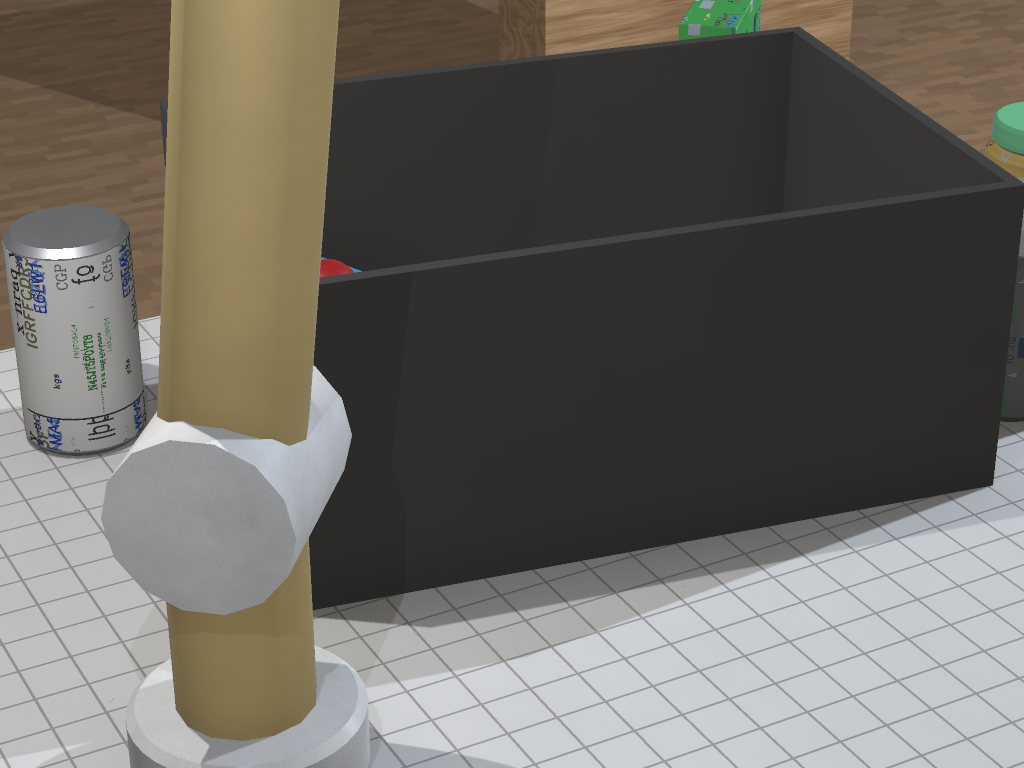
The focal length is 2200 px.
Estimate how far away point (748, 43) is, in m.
1.285
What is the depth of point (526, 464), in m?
1.058
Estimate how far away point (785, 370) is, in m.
1.083
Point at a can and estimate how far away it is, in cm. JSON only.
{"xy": [75, 329], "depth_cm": 115.2}
